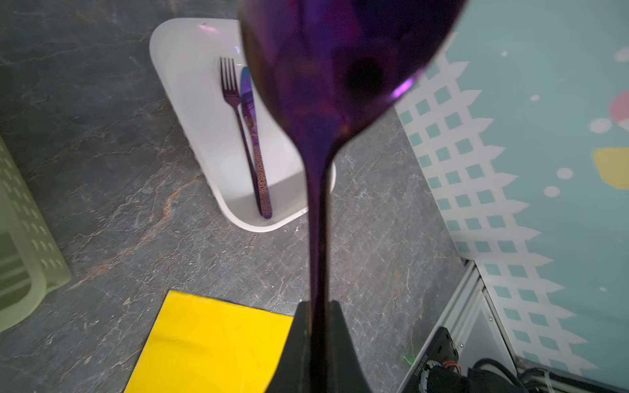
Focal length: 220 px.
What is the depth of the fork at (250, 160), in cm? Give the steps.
Real span ≈ 22.3 cm
Edge pixels: (222, 57), (266, 218)
Span in pixels = √((266 - 222)² + (218 - 57)²) = 167 px
Distance from the camera = focal length · real span / span in pixels = 220 · 22.3 / 167 = 29.4 cm
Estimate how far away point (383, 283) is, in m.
0.404
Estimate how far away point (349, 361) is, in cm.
6.3
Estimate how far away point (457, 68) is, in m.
0.468
